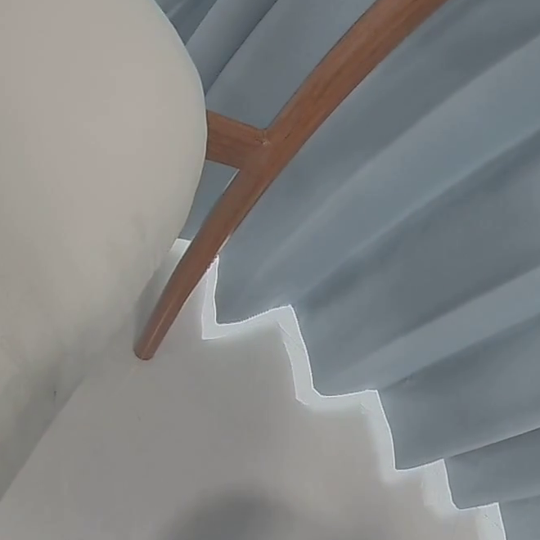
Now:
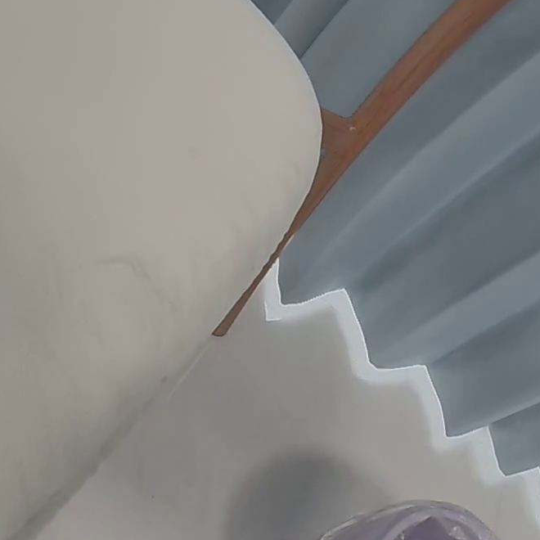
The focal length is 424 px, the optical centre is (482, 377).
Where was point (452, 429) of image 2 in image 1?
[402, 462]
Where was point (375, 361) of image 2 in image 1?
[320, 387]
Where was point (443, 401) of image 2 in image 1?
[394, 430]
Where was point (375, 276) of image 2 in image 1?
[322, 294]
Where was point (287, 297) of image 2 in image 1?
[223, 315]
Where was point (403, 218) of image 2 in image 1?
[354, 235]
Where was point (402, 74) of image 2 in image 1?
[327, 75]
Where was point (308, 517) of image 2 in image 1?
out of view
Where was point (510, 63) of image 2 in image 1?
[476, 65]
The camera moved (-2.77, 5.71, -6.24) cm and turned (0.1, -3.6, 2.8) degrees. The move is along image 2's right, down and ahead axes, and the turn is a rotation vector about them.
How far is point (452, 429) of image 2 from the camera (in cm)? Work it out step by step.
Match in image 1: (402, 462)
Lens distortion: small
With the camera's turn undone = (402, 462) rotated by (-0.1, 3.6, -2.8) degrees = (433, 465)
Shift in y = 465 − 429 = 36 px
Pixels from centre = 465 − 377 = 88 px
Depth = (focal length × move down − pixels from centre × move ahead) ÷ shift = (424 × 5.71 − 88 × (-6.24)) ÷ 36 = (2421.04 − (-549.12)) ÷ 36 = 2970.16 ÷ 36 = 82.5 cm
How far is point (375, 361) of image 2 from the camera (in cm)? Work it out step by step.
Match in image 1: (320, 387)
Lens distortion: small
With the camera's turn undone = (320, 387) rotated by (-0.1, 3.6, -2.8) degrees = (351, 395)
Shift in y = 395 − 361 = 34 px
Pixels from centre = 395 − 377 = 18 px
Depth = (focal length × move down − pixels from centre × move ahead) ÷ shift = (424 × 5.71 − 18 × (-6.24)) ÷ 34 = (2421.04 − (-112.32)) ÷ 34 = 2533.36 ÷ 34 = 74.5 cm
